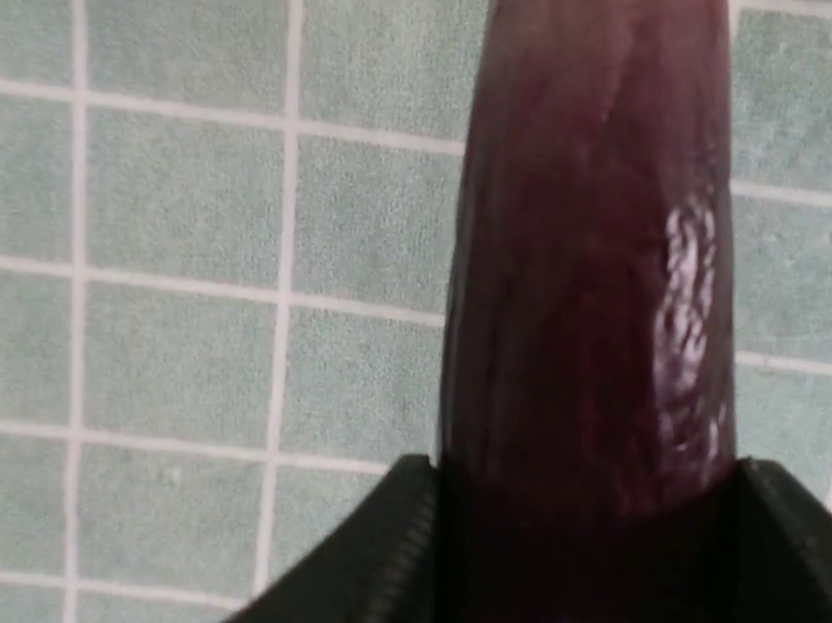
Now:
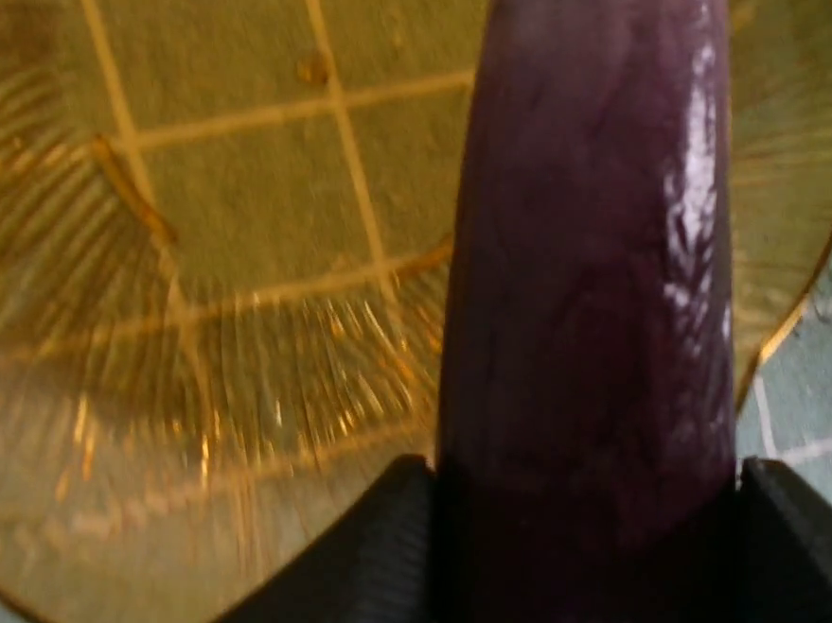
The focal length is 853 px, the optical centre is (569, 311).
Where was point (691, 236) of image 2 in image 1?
moved
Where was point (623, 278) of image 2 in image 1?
moved
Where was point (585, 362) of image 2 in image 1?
moved
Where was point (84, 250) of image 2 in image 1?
out of view
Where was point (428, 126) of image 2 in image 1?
out of view
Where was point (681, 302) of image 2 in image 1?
moved
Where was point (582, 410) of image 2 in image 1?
moved
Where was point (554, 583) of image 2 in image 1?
moved
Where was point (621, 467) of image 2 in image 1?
moved
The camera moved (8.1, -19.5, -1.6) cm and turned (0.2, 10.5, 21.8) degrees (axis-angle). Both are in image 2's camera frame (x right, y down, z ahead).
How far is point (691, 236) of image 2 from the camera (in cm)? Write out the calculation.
Match in image 1: it moved, so can't triangulate
Depth by eye ≈ 10.1 cm
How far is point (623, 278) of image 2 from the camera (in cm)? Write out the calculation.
Match in image 1: it moved, so can't triangulate
Depth by eye ≈ 9.7 cm
